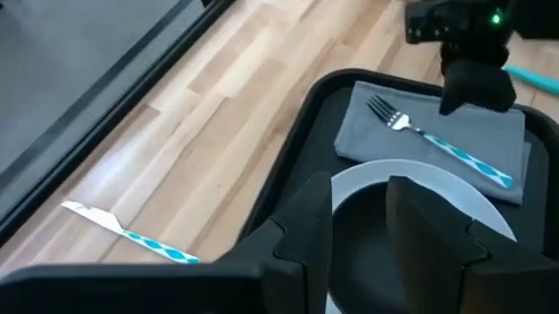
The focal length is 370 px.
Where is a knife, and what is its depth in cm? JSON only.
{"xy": [103, 217], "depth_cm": 48.6}
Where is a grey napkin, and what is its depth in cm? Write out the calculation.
Pixel: (482, 131)
Edges: (347, 111), (527, 159)
Apparent size = sqrt((527 - 347)^2 + (159 - 111)^2) = 186 px
True size ≈ 24.1 cm
Depth = focal length * true size / apparent size = 370 * 24.1 / 186 = 47.9 cm
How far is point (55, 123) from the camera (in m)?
1.684
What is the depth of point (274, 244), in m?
0.064
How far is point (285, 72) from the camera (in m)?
0.588
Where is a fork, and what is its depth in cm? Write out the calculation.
Pixel: (394, 119)
Edges: (367, 101), (510, 189)
Apparent size = sqrt((510 - 367)^2 + (189 - 101)^2) = 168 px
True size ≈ 21.5 cm
Depth = focal length * true size / apparent size = 370 * 21.5 / 168 = 47.4 cm
